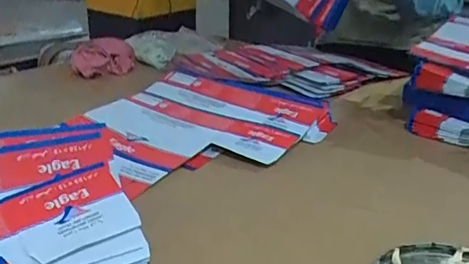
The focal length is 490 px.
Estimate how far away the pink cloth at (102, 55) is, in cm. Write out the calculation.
Edge pixels: (70, 61), (134, 53)
Physical span ≈ 15.0 cm
Span in the image = √((134 - 70)² + (61 - 53)²) = 64 px
Distance from the camera = focal length · physical span / span in the image = 490 · 15.0 / 64 = 114.8 cm
